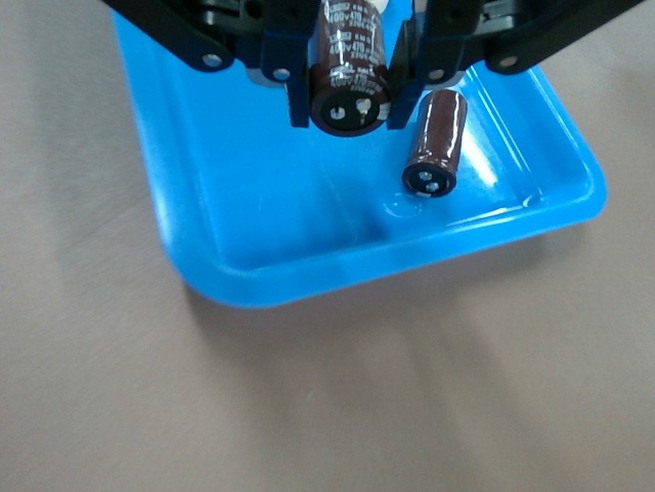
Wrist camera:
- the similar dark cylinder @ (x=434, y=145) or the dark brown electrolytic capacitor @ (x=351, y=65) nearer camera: The dark brown electrolytic capacitor.
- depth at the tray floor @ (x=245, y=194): 199 mm.
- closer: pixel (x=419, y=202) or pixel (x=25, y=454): Pixel (x=25, y=454).
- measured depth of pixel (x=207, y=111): 212 mm.
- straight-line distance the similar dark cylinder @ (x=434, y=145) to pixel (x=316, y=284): 112 mm.
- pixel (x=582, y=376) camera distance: 218 mm.
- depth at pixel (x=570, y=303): 236 mm.
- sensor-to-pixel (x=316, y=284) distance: 159 mm.
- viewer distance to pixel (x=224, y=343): 170 mm.
